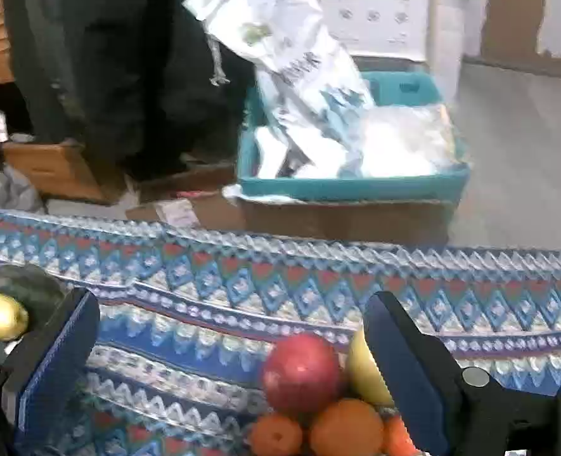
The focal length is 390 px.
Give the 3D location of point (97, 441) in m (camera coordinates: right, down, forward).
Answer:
(-0.162, 0.205, 0.298)

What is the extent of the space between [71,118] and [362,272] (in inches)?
24.26

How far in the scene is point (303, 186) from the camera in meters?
0.55

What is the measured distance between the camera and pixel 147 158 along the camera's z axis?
921 mm

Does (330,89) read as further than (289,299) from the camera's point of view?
Yes

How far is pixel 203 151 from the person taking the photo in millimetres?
956

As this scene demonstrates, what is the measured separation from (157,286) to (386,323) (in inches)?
13.72

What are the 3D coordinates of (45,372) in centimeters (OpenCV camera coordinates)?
(-5.2, 3.4, 7.3)

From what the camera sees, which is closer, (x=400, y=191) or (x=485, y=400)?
(x=485, y=400)

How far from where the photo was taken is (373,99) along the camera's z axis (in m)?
0.70

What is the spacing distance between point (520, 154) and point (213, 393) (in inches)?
45.85

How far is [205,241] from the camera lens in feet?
1.47

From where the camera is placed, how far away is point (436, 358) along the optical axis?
0.09 metres

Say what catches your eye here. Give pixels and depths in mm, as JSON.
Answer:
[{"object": "top red apple", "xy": [302, 373], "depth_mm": 305}]

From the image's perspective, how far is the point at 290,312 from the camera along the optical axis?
0.41 meters

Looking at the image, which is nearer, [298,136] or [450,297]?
[450,297]

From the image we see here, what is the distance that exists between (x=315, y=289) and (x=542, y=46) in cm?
163.3

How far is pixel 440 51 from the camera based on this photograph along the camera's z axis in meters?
0.99
